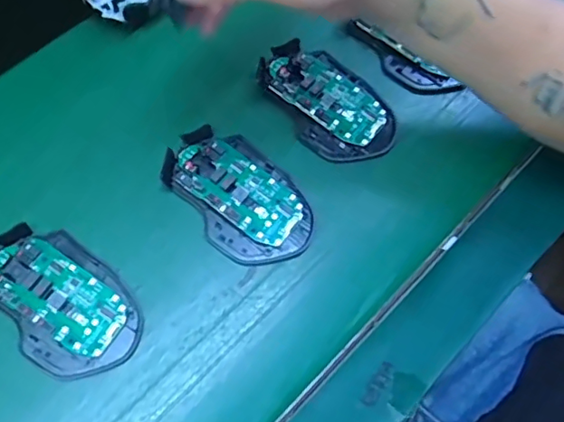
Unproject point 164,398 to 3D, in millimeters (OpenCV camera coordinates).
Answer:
(-75, 119, 344)

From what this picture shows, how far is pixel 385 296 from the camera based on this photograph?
39.3cm

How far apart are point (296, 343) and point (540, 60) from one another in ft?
0.76

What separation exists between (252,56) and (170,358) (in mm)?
240

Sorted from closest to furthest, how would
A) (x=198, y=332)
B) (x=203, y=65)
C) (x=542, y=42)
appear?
1. (x=542, y=42)
2. (x=198, y=332)
3. (x=203, y=65)

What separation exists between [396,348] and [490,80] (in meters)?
0.18

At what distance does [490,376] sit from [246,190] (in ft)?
0.92

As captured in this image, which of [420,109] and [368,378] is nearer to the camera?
[368,378]

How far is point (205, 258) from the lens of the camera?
380 mm

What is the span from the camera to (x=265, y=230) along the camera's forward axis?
0.38 metres

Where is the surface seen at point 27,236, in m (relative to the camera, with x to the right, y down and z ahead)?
(-0.177, 0.018, 0.365)

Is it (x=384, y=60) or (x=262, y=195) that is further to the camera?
(x=384, y=60)

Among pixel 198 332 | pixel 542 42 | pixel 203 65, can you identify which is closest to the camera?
pixel 542 42

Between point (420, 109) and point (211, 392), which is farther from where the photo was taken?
point (420, 109)

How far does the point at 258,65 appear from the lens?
0.43 metres

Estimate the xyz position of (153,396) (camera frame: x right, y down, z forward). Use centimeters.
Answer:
(-8.2, 11.8, 34.4)

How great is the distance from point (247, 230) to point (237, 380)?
0.10 meters

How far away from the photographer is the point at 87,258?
14.50 inches

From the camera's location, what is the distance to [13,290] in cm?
34.5

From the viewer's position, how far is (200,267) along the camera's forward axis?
1.238 feet

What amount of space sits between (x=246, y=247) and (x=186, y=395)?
10.6 cm

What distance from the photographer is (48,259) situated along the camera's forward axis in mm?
358

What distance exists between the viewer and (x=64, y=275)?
14.01 inches
